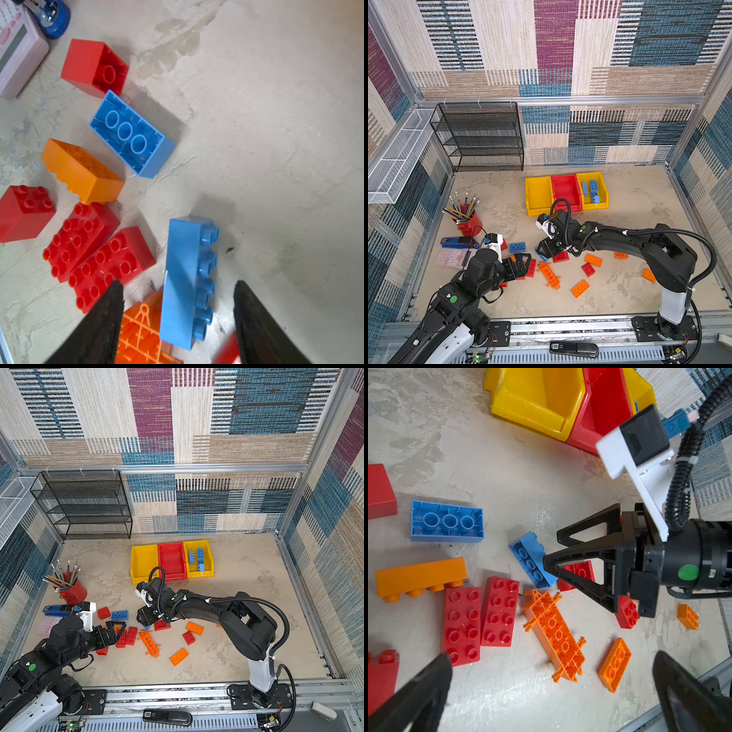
how far is the long orange holed plate at (557, 636) off the gripper centerline, left or right (millimetres)? A rough figure will do. Just the number. Count right as positive.
Answer:
5
Along the approach direction, how far is the long orange holed plate at (557, 636) past the fingertips (millimetres)? A rough figure will do. Just the number.
Answer:
107
